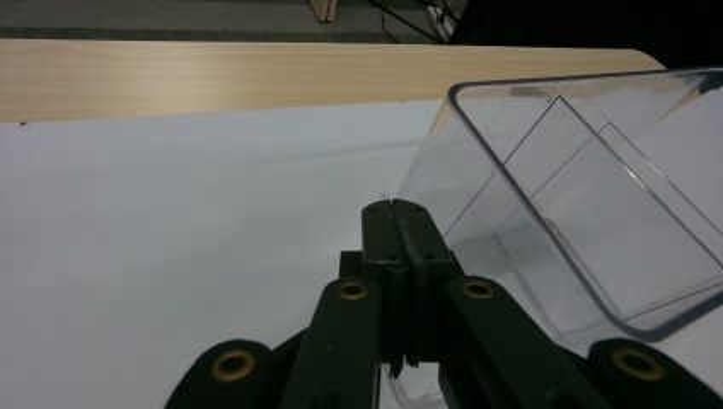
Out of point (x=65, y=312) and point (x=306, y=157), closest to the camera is point (x=65, y=312).
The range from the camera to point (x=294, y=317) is 5.8 in.
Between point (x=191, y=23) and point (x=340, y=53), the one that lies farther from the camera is point (x=191, y=23).
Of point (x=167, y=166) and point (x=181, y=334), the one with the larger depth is point (x=167, y=166).
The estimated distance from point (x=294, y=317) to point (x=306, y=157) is 3.4 in.
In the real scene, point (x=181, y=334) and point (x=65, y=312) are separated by 1.6 in, point to point.
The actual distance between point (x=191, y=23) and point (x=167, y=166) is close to 55.9 in.
